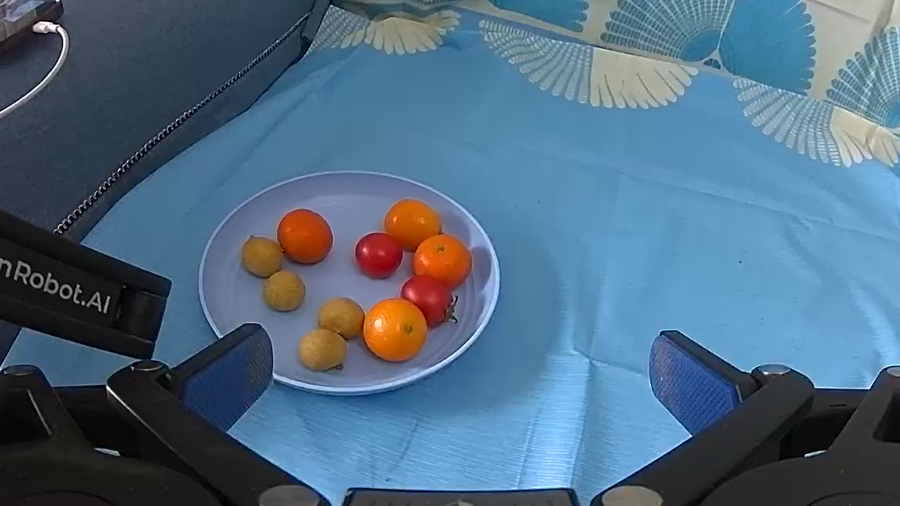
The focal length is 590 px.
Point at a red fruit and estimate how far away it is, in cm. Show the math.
Position in the image: (379, 255)
Endpoints: (355, 255), (402, 255)
Size in the image = 402 - 355 = 47 px
Real size ≈ 3.1 cm
Distance = focal length × real size / size in the image = 590 × 3.1 / 47 = 38.9 cm
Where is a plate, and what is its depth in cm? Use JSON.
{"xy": [353, 202], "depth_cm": 42.9}
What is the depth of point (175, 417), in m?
0.072
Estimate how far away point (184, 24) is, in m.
0.445
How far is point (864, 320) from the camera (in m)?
0.375
